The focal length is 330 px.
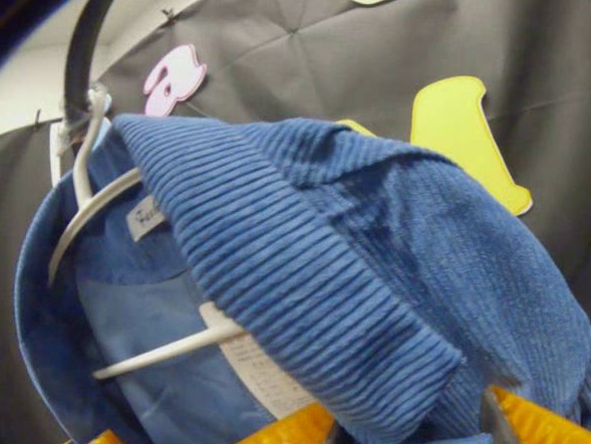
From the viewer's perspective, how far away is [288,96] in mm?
582

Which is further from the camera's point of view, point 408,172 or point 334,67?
point 334,67

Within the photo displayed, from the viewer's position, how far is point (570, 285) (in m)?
0.435

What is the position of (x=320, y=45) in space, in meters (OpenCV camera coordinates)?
(0.011, -0.395, 0.554)

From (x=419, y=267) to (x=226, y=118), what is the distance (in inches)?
24.41

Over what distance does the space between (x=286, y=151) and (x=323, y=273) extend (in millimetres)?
54

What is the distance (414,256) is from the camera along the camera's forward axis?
0.113 metres

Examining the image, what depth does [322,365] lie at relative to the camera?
8.8 cm

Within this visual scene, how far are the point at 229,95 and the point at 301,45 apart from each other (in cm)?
18.2

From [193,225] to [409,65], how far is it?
0.551 m

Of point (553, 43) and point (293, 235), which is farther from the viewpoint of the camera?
point (553, 43)

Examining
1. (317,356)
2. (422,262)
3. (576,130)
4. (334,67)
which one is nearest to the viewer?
(317,356)

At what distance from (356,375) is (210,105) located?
691 mm

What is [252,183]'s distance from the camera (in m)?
0.106

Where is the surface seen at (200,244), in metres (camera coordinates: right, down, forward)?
(-0.031, 0.007, 0.099)

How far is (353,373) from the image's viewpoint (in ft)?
0.288

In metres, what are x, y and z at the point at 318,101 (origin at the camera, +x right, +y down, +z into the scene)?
(0.025, -0.250, 0.560)

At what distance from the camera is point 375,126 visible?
52.2 cm

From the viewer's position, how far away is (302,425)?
0.099 meters

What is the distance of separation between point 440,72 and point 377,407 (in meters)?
0.578

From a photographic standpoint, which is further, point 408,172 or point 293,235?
point 408,172

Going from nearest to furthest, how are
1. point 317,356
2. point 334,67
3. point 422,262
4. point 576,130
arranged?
point 317,356, point 422,262, point 576,130, point 334,67

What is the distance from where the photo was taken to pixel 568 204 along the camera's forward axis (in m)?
0.405
